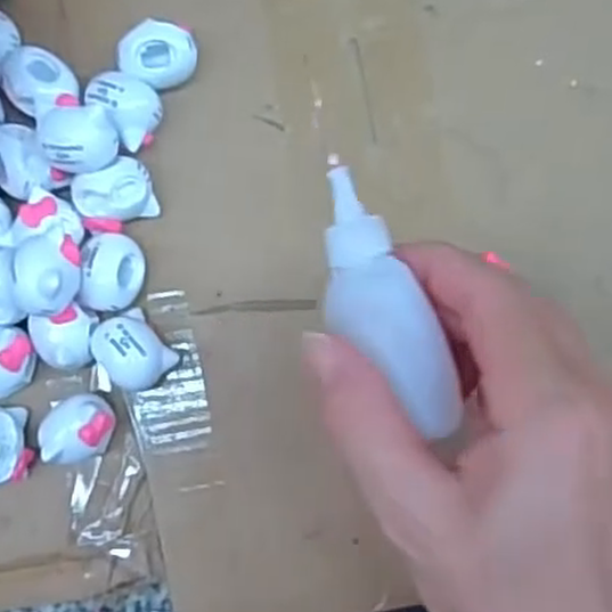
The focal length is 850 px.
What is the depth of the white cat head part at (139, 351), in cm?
28.5
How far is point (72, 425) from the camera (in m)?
0.28
